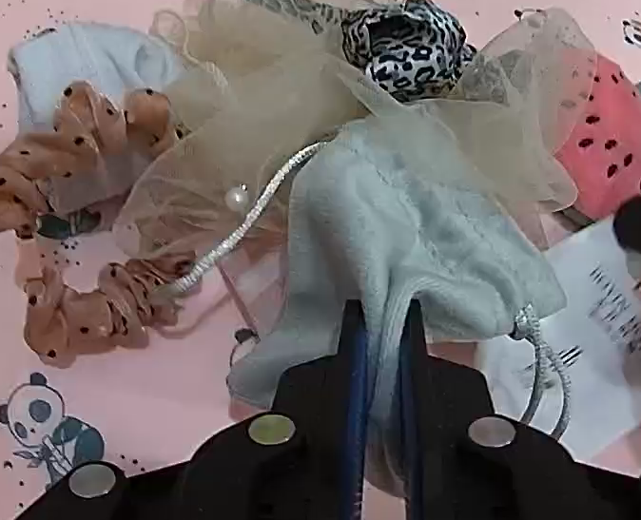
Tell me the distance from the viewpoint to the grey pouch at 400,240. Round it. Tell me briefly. The grey pouch at 400,240 sits 13 centimetres from the camera.
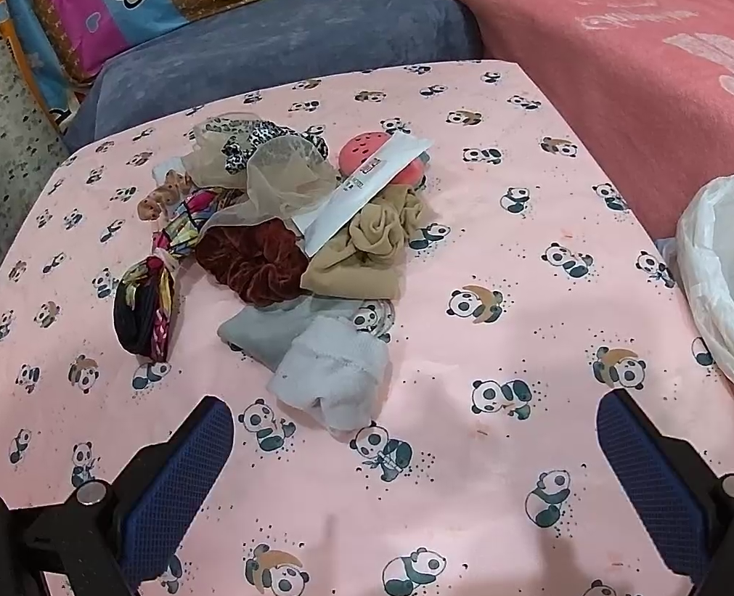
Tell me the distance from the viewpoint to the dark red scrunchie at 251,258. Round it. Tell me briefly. The dark red scrunchie at 251,258 sits 30 centimetres from the camera.
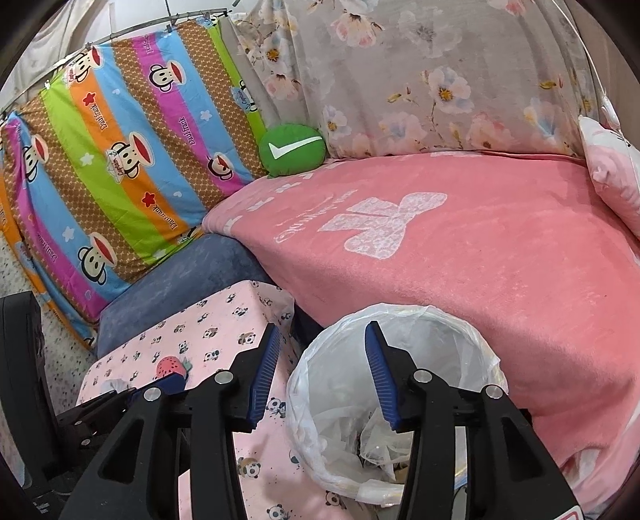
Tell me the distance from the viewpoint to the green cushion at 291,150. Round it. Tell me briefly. The green cushion at 291,150 sits 117 centimetres from the camera.
